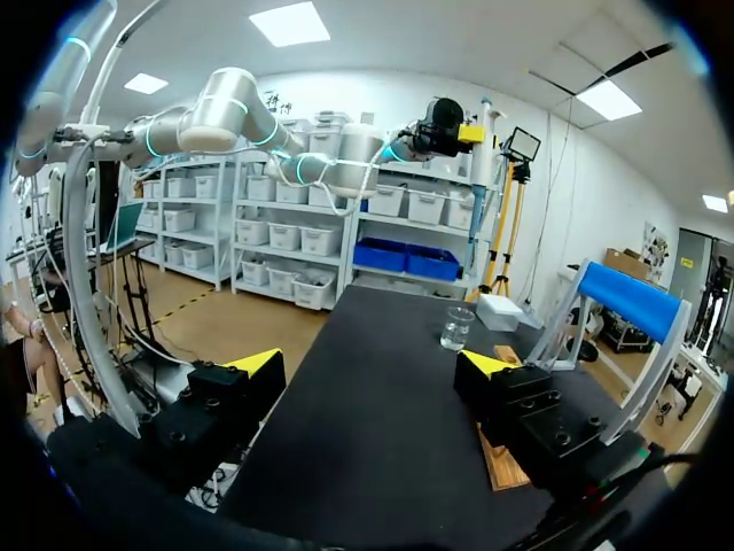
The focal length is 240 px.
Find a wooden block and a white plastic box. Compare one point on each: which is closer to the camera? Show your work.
Wooden block: pixel (502, 352), depth ≈ 34.8 cm
White plastic box: pixel (385, 203), depth ≈ 181.9 cm
Compare the depths: 34.8 < 181.9
Answer: wooden block
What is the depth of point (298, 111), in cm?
222.2
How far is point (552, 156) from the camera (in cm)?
199.0
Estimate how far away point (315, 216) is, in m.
2.424
